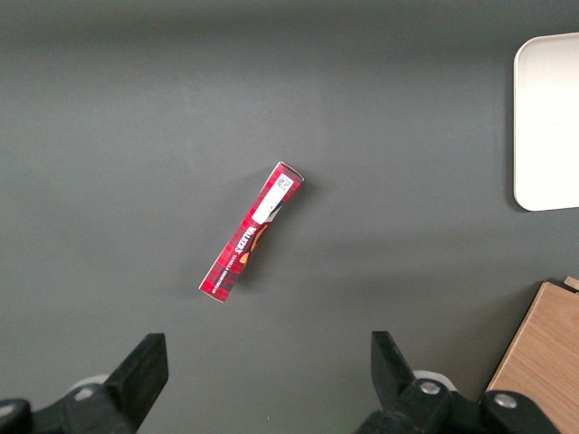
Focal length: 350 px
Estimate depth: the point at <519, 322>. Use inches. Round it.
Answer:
About 23 in.
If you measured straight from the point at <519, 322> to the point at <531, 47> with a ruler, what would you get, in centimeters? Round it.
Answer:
About 44 cm.
